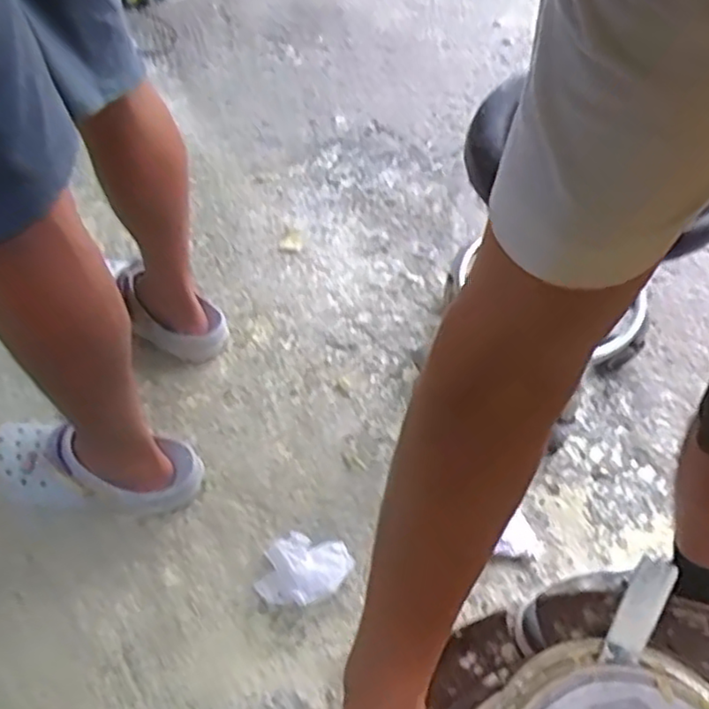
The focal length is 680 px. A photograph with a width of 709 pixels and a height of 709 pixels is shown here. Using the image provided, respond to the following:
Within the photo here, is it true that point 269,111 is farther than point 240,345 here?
Yes

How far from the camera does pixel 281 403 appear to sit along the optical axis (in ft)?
3.430

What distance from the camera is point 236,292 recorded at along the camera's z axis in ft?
3.878

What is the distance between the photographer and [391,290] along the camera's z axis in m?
1.194

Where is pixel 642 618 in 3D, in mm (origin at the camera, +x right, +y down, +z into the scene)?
(166, 153, 396)

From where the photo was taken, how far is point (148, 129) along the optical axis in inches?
31.24

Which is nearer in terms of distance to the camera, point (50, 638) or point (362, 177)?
point (50, 638)

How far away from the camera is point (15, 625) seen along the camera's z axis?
84.0 centimetres

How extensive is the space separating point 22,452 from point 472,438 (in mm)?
744

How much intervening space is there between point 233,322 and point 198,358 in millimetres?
106

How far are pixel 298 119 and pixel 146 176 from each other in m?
0.794

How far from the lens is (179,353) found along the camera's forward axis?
3.441 feet

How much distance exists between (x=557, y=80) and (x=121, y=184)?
0.674m

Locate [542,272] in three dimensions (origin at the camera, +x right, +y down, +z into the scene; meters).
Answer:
(0.080, -0.035, 0.291)

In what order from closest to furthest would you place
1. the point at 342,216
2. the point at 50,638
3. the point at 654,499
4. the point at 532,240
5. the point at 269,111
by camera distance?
the point at 532,240, the point at 50,638, the point at 654,499, the point at 342,216, the point at 269,111

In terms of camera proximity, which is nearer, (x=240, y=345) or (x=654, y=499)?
(x=654, y=499)

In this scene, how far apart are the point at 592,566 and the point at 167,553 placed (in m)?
0.553

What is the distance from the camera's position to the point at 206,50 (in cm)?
179.2

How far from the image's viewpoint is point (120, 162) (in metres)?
0.784

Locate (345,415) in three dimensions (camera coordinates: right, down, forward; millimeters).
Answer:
(-13, 92, 1032)

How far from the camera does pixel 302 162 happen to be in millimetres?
1444

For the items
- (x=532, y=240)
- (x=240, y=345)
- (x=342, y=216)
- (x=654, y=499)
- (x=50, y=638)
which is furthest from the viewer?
(x=342, y=216)

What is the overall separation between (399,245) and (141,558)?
706 millimetres
